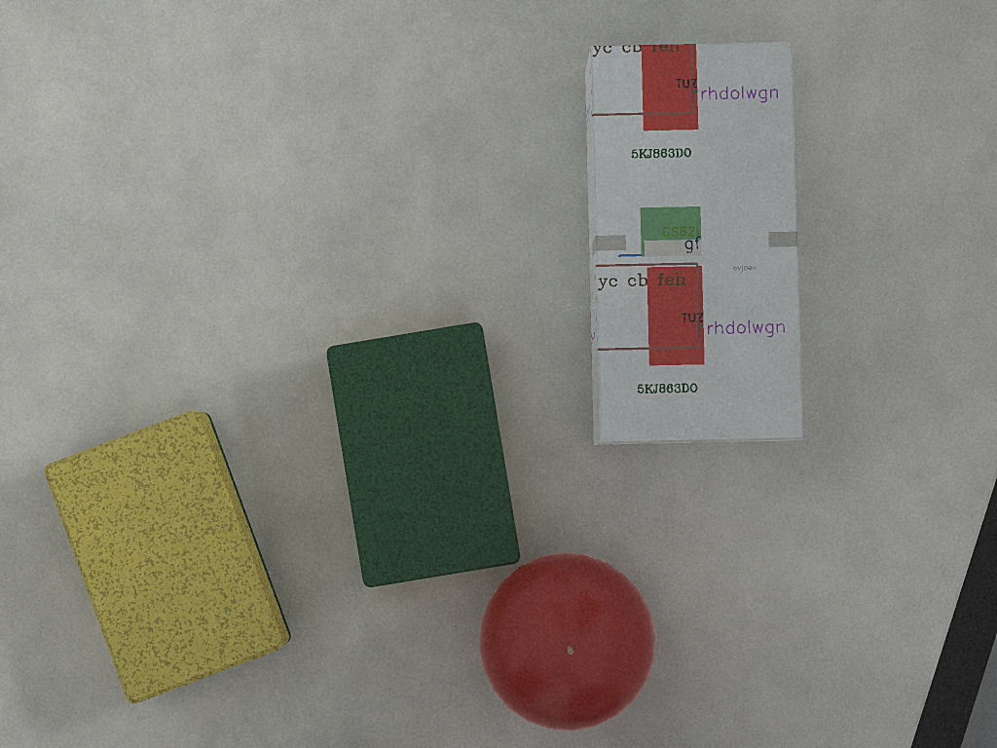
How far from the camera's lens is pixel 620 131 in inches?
31.71

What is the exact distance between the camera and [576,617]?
2.580ft

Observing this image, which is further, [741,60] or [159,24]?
[159,24]

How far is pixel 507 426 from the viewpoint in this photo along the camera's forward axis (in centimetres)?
85.9

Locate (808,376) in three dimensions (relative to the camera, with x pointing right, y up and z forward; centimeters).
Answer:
(14.1, -0.1, 85.9)

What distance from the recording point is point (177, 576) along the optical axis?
82.1 cm

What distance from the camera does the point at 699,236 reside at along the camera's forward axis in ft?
2.635

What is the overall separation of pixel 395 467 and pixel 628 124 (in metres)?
0.179

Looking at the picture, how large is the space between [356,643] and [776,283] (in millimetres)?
247

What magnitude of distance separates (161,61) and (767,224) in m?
0.287

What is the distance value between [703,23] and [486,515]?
0.247 metres

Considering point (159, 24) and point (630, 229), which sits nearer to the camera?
point (630, 229)

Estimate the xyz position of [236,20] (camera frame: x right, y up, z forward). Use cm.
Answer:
(-12.0, 16.2, 86.8)

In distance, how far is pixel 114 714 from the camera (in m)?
0.853

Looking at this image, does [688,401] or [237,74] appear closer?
[688,401]

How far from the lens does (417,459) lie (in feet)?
2.704

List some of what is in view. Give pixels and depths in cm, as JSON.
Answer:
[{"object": "box", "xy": [693, 243], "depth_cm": 80.3}]

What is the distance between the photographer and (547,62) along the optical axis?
867mm
